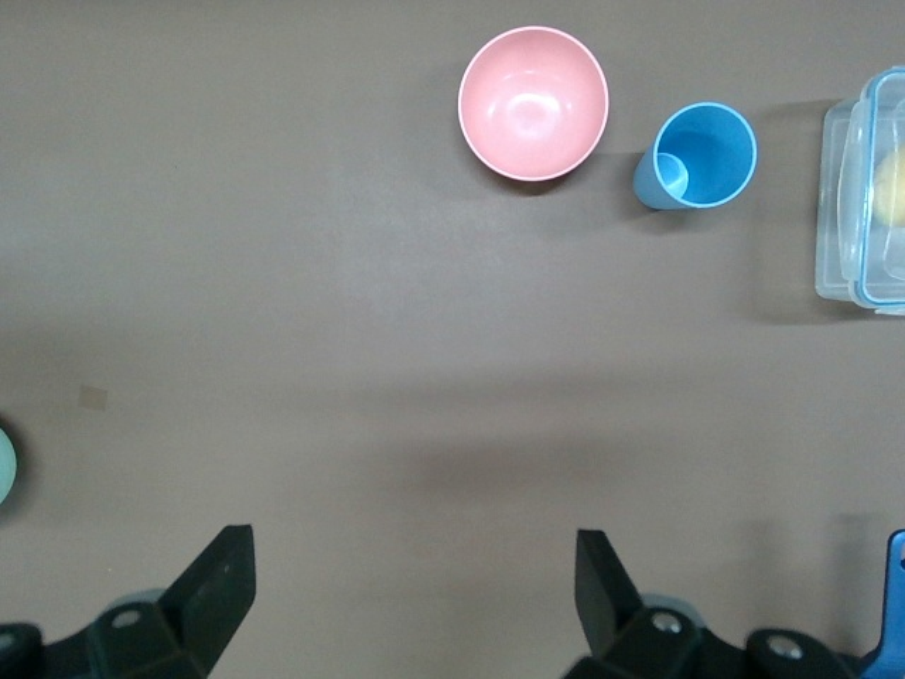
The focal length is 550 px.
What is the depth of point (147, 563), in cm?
60.0
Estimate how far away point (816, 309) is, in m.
0.554
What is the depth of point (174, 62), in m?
0.551
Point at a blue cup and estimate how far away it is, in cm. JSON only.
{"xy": [699, 163], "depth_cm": 51.8}
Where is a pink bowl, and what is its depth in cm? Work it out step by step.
Position in the image: (532, 92)
Edges: (458, 103), (607, 103)
Size in the image = 607 - 458 = 149 px
True size: about 13.5 cm
Depth = focal length * true size / size in the image = 550 * 13.5 / 149 = 49.8 cm
